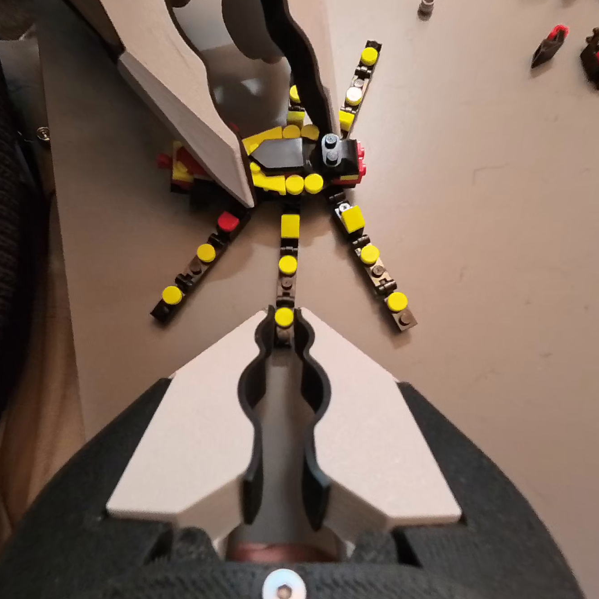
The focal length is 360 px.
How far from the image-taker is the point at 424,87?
20.2 cm

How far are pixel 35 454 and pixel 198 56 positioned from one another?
208 mm

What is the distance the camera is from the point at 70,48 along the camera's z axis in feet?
0.671

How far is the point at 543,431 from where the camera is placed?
151 millimetres

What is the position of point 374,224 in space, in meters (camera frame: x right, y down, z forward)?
(0.035, -0.034, 0.179)

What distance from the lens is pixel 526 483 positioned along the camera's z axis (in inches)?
5.69

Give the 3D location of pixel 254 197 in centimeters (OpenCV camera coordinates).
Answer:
(-1.9, -4.2, 16.0)

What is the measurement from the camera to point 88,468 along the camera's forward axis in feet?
0.217

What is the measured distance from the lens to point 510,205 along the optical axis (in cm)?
18.3

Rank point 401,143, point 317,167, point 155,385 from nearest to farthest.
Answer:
1. point 155,385
2. point 317,167
3. point 401,143

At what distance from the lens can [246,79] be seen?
0.201 m

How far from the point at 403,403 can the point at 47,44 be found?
9.98 inches

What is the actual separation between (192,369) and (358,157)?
0.120m

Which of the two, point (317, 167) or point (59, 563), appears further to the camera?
point (317, 167)

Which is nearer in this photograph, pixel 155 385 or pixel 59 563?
pixel 59 563

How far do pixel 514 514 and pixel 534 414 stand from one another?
11.2cm

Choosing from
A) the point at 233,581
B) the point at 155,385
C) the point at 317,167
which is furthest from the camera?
the point at 317,167

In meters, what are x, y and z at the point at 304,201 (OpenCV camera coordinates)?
(0.002, -0.045, 0.181)

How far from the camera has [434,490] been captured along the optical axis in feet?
0.213

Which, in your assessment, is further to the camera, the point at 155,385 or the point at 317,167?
the point at 317,167

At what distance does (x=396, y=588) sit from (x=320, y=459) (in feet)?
0.088

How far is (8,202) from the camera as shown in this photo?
169 mm

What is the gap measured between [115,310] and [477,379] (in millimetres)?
164
